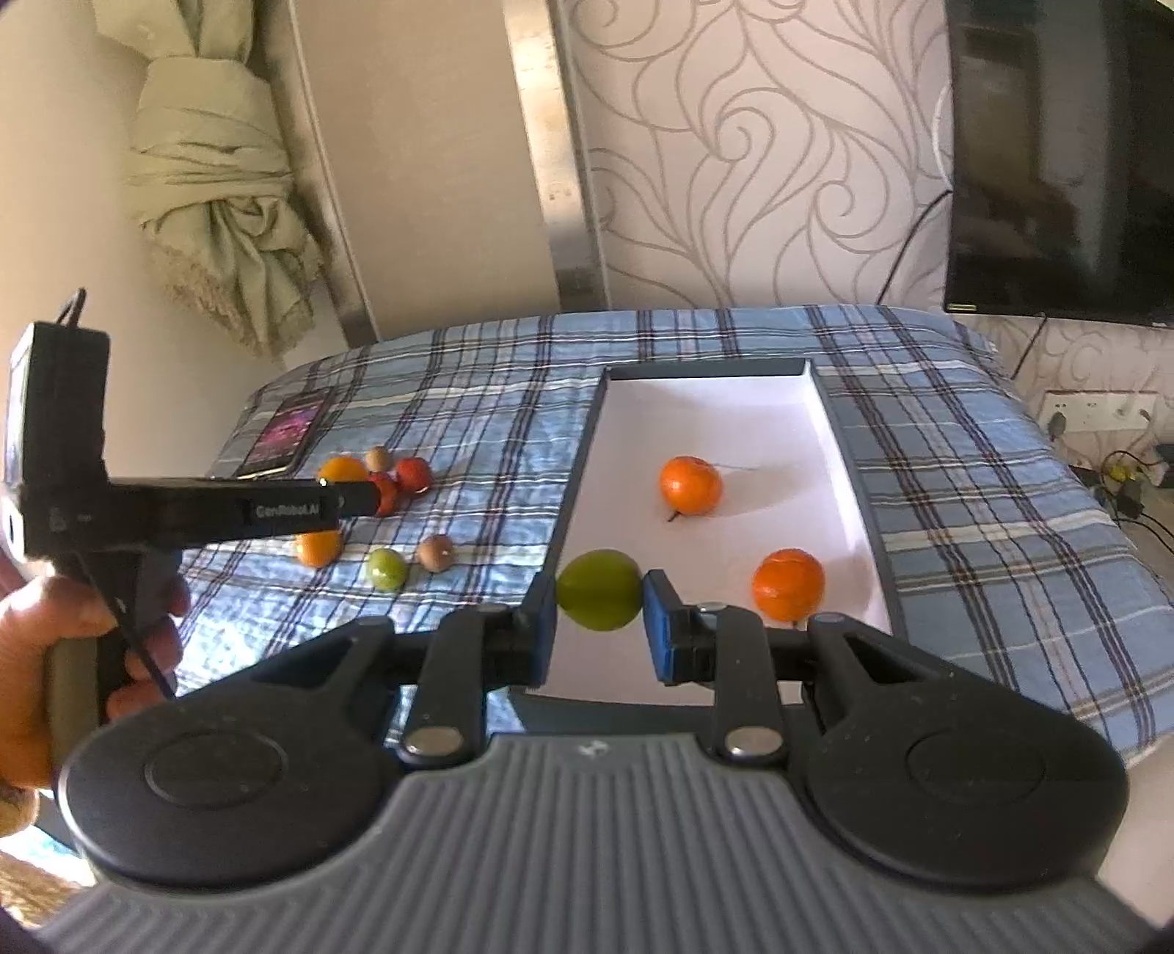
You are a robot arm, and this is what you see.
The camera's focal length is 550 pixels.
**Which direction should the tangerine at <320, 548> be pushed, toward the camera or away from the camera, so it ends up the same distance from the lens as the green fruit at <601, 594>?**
toward the camera

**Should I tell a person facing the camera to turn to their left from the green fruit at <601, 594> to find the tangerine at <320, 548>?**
no

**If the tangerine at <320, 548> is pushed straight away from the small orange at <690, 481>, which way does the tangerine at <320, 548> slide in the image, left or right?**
left

